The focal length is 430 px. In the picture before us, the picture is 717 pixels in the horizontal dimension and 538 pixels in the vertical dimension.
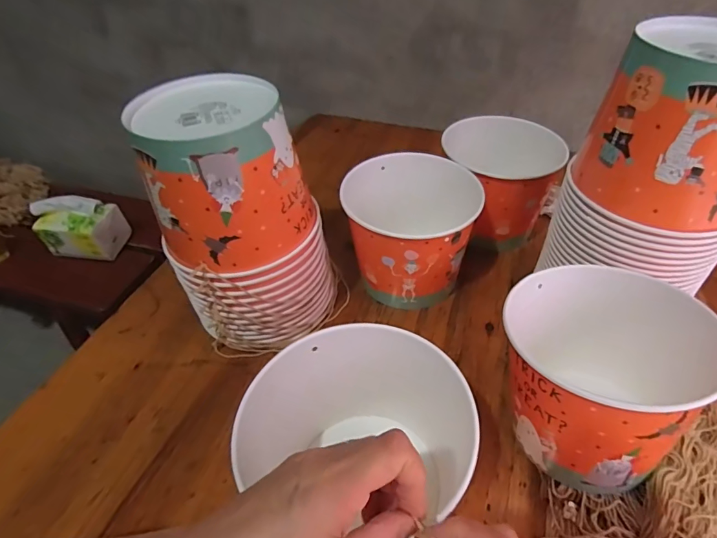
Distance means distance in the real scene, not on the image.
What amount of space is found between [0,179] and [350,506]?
1221mm

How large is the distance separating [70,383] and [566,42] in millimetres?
846

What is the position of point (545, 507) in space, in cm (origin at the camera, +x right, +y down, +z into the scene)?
(16.5, 20.9, 36.0)

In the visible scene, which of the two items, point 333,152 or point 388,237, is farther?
point 333,152

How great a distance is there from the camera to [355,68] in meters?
0.844

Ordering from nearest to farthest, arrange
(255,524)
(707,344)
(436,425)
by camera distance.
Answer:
(255,524) < (707,344) < (436,425)

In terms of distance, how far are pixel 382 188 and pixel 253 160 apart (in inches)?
8.76

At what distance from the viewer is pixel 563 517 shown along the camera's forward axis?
0.338 metres

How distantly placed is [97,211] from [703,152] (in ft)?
3.220

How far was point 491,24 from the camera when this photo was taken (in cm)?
71.2

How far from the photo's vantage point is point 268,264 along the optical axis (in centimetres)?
42.9

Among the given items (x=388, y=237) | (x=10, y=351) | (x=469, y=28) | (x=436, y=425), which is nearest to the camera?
(x=436, y=425)

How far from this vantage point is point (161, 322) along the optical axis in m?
0.542

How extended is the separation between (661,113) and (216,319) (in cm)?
44.9

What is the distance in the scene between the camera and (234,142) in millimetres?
352

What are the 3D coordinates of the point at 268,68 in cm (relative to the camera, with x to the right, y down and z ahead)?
(-18.6, -42.4, 91.7)

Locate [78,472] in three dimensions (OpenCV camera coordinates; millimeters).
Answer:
(-258, 189, 419)

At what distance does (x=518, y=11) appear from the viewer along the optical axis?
2.256 feet

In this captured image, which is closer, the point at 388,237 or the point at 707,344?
the point at 707,344

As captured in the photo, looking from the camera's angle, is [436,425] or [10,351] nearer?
[436,425]

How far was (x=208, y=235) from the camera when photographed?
394 millimetres

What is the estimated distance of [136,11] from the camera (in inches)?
37.18

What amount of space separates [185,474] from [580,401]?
355mm
